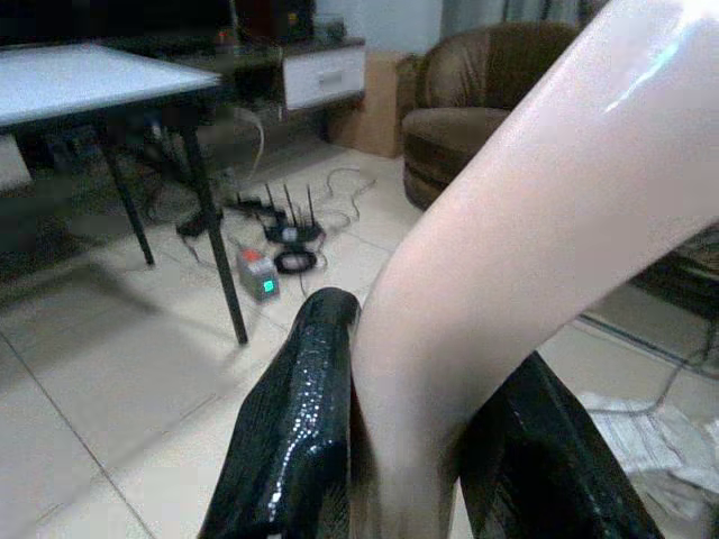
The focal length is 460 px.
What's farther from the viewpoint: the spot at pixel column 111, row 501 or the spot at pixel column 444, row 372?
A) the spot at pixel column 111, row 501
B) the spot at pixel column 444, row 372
A
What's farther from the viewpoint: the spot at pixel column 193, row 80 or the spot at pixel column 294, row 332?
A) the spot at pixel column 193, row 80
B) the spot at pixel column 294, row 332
A
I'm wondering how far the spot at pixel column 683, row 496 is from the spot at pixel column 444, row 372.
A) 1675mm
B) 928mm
B
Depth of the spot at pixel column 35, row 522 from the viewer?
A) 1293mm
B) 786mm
B
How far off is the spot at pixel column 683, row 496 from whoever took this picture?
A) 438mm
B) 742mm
B
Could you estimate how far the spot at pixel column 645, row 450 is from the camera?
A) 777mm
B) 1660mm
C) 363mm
A
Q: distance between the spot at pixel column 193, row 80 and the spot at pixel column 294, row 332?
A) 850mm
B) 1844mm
A
